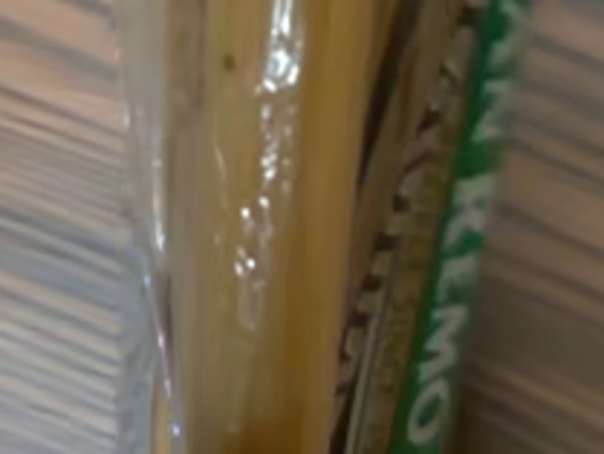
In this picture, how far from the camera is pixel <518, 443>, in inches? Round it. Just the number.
7
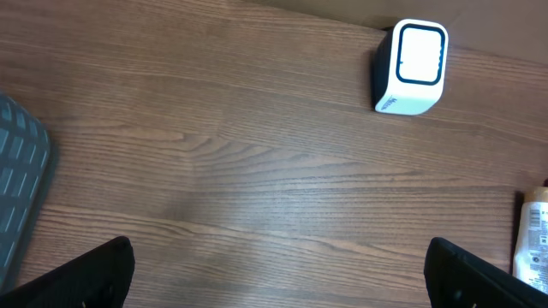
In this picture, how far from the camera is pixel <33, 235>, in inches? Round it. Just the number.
14
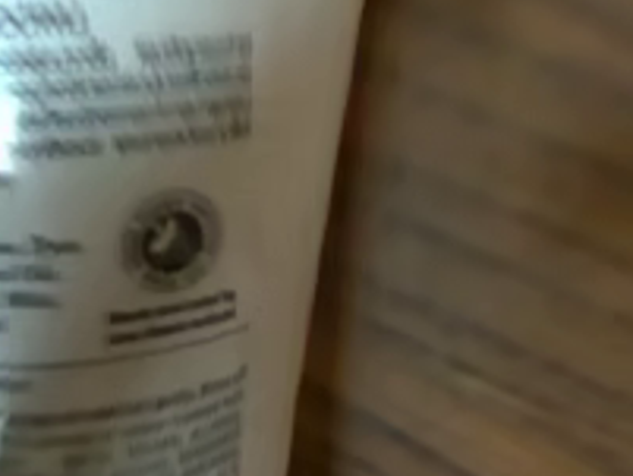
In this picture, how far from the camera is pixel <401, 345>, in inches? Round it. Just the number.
5
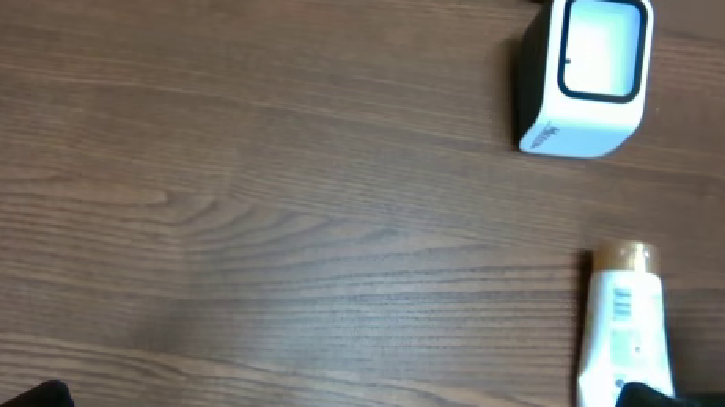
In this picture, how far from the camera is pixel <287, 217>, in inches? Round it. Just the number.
16
